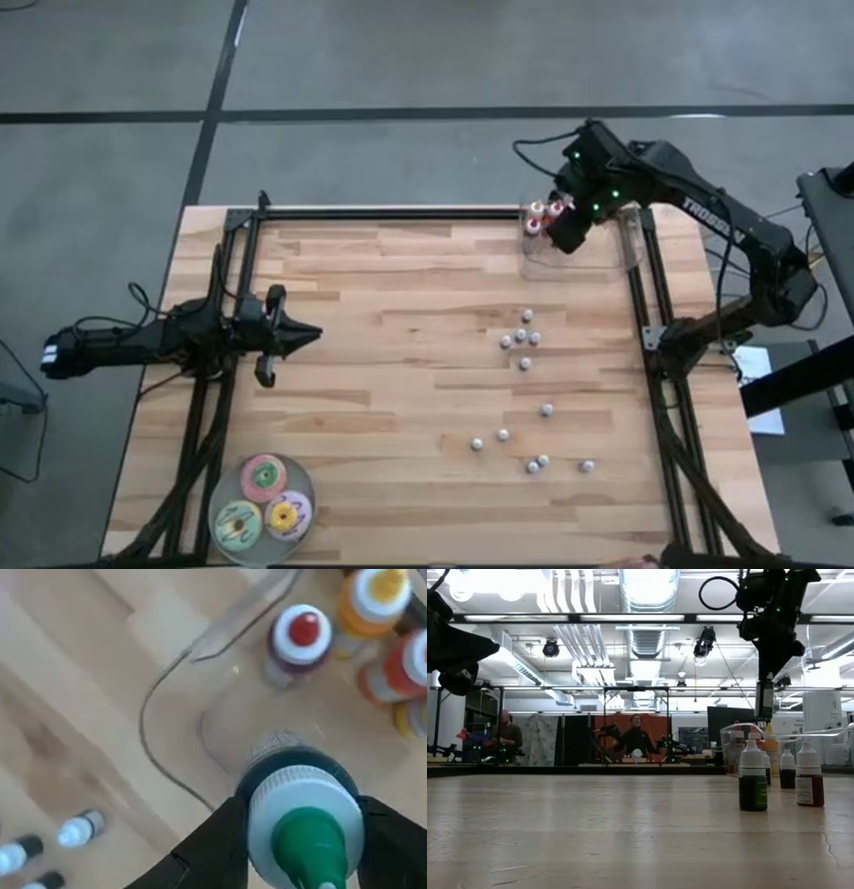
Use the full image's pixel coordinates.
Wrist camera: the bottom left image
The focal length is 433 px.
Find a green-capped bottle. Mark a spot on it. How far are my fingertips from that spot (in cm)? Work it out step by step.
Where the fingertips would meet: pixel (309, 821), depth ~ 10.9 cm
Green-capped bottle: pixel (305, 827), depth ~ 8.6 cm
Forward = object depth - fingertip depth = 8.6 - 10.9 = -2.3 cm
Right of the fingertips ~ -0.3 cm
Down from the fingertips ~ -0.3 cm
Straight-line distance = sqrt(forward**2 + right**2 + down**2) = sqrt((-2.3)**2 + (-0.3)**2 + (-0.3)**2) = 2.3 cm
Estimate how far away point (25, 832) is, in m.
0.303
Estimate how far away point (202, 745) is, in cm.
30.6
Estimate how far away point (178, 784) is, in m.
0.306
